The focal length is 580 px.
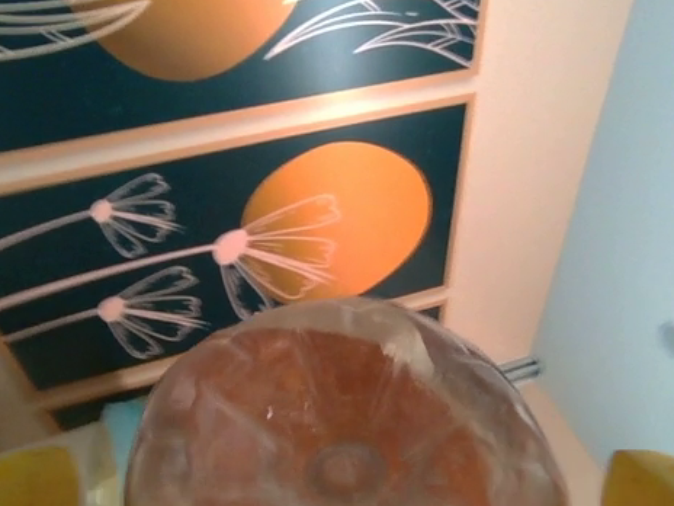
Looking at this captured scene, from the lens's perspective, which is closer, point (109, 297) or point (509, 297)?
point (109, 297)

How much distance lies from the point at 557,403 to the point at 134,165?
2.821 ft

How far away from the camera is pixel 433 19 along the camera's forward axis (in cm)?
62.4

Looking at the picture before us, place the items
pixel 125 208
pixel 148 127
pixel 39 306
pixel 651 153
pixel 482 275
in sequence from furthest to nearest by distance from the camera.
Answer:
pixel 482 275
pixel 651 153
pixel 39 306
pixel 125 208
pixel 148 127

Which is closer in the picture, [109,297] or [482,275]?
[109,297]

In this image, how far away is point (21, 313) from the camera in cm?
68.2

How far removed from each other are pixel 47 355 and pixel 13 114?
1.100ft

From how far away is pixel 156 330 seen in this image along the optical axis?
77.1 centimetres

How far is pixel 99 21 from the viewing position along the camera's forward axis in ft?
1.705

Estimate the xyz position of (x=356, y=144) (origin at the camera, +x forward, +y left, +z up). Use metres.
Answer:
(0.691, -0.023, 0.129)

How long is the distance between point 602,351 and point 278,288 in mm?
528

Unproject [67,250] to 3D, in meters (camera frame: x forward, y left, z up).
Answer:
(0.651, 0.308, 0.002)

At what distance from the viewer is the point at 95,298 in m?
0.706

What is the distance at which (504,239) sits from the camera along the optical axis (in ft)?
2.910

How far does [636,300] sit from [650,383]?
125 millimetres

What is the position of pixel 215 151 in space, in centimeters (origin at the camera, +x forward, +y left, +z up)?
(63.8, 13.4, 11.2)

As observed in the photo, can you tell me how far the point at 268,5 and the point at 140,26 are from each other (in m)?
0.123

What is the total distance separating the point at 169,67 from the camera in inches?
22.24

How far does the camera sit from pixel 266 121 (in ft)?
2.081

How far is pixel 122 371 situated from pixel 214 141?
0.371m

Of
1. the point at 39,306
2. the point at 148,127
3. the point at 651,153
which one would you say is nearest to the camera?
the point at 148,127

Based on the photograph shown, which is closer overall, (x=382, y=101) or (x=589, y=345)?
(x=382, y=101)

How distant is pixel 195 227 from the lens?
0.689 m
